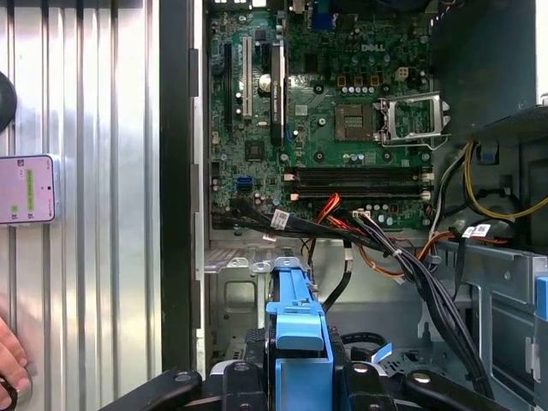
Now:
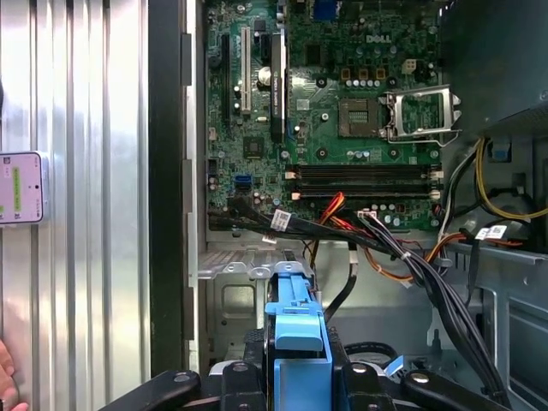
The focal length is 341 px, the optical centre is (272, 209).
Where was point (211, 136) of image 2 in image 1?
[214, 140]
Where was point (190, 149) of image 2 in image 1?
[197, 154]
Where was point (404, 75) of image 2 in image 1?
[397, 82]
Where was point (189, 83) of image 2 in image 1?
[196, 94]
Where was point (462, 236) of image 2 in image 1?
[451, 235]
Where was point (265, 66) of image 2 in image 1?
[266, 73]
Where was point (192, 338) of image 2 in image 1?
[199, 326]
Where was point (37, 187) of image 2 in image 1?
[49, 188]
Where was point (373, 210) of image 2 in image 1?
[367, 210]
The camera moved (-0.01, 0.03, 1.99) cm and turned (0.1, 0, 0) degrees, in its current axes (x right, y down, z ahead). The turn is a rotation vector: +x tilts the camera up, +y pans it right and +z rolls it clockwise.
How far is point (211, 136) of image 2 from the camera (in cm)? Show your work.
Match in image 1: (214, 140)
Lens distortion: small
Without the rotation = (214, 140) rotated by (-0.1, 0, 0) degrees = (214, 141)
Disparity in y = 141 - 136 = 5 px, too small to triangulate
Estimated depth ~ 35.2 cm
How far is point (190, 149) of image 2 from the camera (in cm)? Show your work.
Match in image 1: (197, 154)
Lens distortion: small
Without the rotation = (197, 154) rotated by (-0.1, 0, 0) degrees = (197, 155)
Disparity in x = 197 - 190 = 7 px, too small to triangulate
Estimated depth ~ 20.3 cm
